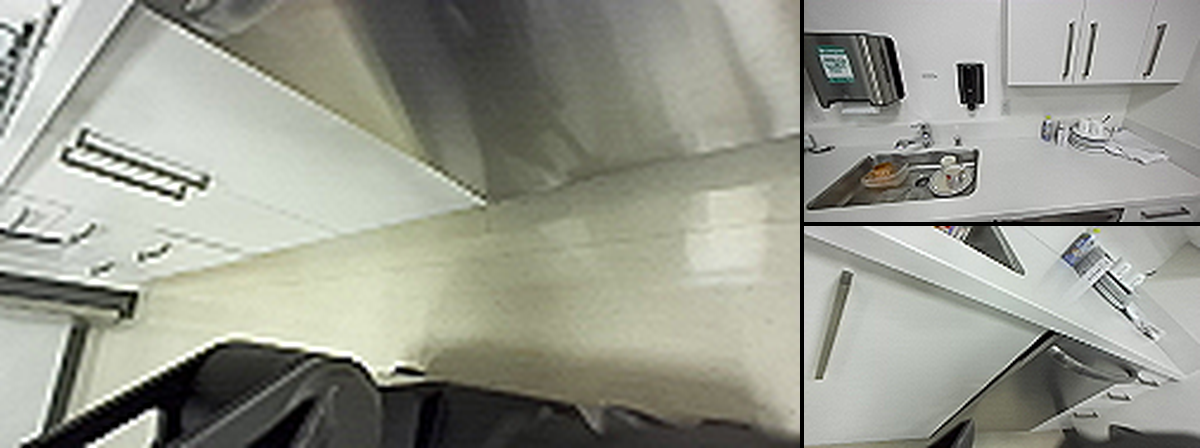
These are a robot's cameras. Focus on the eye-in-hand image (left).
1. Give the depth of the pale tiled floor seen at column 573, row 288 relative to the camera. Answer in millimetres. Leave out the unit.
858
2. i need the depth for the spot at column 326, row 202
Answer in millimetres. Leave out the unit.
995
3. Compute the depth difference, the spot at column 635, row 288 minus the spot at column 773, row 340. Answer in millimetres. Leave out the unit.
137
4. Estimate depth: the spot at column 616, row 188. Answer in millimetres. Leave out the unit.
855
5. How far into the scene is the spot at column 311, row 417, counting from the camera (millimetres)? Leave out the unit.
289
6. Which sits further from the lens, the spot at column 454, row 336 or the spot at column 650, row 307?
spot at column 454, row 336
